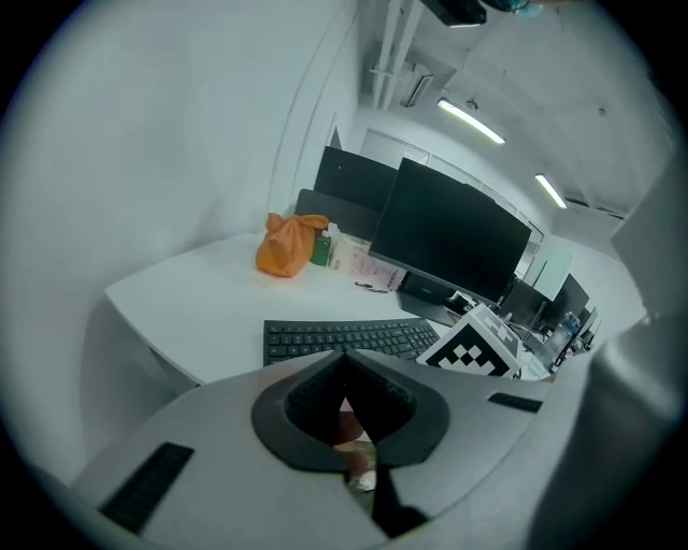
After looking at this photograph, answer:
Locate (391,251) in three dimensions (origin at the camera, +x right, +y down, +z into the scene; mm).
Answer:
(155, -64, 499)

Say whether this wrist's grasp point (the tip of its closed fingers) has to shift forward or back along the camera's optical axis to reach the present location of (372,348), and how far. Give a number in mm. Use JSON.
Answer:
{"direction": "forward", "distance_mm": 179}

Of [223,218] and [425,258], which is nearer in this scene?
[425,258]

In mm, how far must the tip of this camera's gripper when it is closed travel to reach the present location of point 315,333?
184

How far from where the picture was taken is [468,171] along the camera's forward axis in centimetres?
236.7

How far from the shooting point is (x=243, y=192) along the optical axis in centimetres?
60.4

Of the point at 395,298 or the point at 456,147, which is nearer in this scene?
the point at 395,298

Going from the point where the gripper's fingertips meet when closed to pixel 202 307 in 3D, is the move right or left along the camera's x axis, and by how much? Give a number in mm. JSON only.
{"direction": "left", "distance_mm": 282}

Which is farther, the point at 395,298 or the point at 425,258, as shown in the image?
the point at 395,298

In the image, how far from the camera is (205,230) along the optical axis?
469 millimetres

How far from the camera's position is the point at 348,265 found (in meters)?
0.589

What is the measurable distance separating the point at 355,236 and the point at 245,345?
52.4 centimetres

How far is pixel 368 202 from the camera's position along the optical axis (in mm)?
689

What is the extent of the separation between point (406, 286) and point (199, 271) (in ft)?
2.198

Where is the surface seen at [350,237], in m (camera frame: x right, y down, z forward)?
(0.031, -0.130, 0.604)

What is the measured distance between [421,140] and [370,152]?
99.0 centimetres

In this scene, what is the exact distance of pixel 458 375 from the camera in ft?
0.212

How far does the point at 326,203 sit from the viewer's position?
0.594 metres

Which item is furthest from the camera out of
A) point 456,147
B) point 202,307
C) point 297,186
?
point 456,147

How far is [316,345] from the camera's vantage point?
254mm

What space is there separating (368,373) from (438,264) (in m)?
0.505

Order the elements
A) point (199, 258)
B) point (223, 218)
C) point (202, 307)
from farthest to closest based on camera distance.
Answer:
point (223, 218)
point (199, 258)
point (202, 307)

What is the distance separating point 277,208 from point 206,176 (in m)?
0.597

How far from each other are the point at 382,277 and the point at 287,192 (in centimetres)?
89.0

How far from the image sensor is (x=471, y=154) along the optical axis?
2.220 metres

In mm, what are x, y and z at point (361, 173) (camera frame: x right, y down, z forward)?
(82, -430, 641)

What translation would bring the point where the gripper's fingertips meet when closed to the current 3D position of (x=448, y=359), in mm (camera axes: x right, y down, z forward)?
(79, 19, 1)
